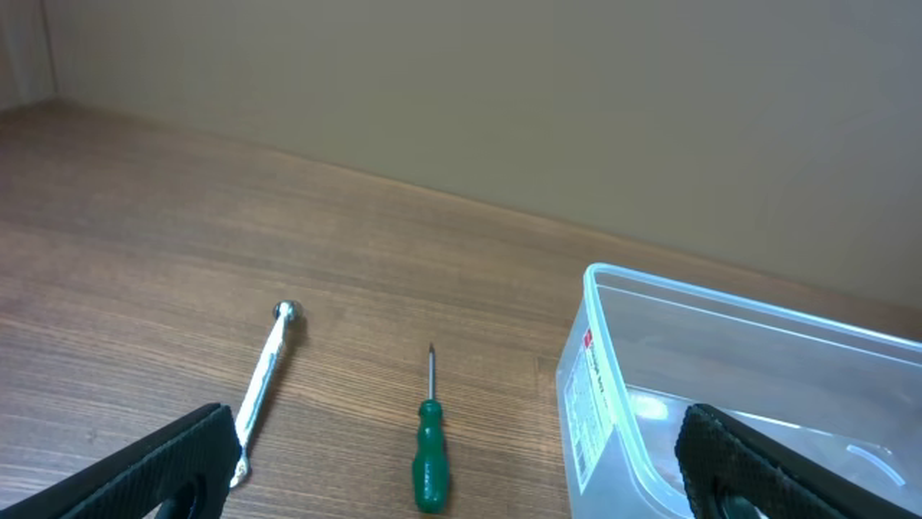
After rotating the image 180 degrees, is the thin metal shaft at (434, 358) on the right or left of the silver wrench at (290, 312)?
left
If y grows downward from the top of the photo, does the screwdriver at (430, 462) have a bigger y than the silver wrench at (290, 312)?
yes
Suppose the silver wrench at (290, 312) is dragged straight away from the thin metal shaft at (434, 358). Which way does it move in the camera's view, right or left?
left
